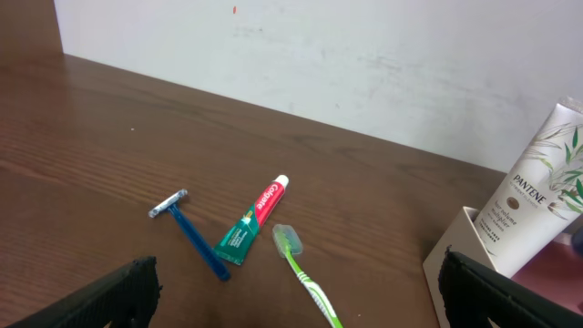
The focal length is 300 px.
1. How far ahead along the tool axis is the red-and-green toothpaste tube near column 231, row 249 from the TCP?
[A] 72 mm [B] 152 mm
B
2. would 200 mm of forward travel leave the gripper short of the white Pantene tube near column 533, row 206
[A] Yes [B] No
B
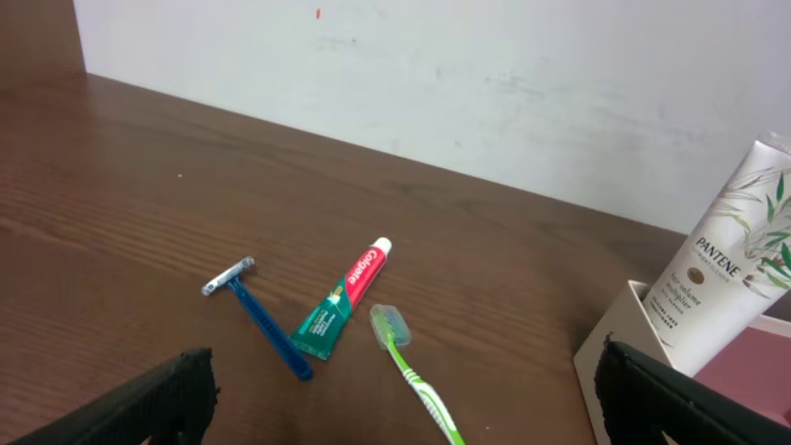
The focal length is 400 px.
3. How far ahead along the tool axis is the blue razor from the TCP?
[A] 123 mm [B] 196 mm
B
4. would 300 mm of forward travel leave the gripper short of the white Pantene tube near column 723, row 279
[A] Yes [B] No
B
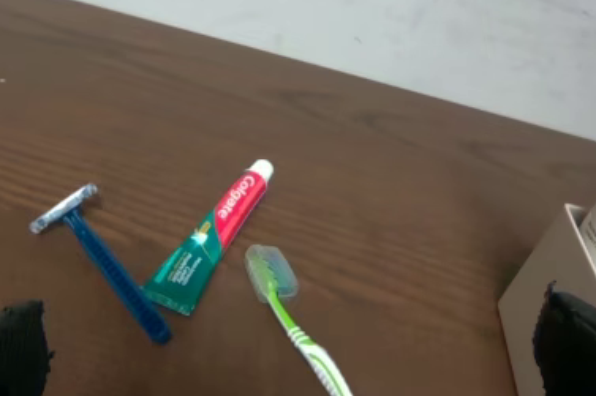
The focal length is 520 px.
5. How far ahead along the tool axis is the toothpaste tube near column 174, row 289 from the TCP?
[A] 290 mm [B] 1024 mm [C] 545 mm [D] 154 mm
D
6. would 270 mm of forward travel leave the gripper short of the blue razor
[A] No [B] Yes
A
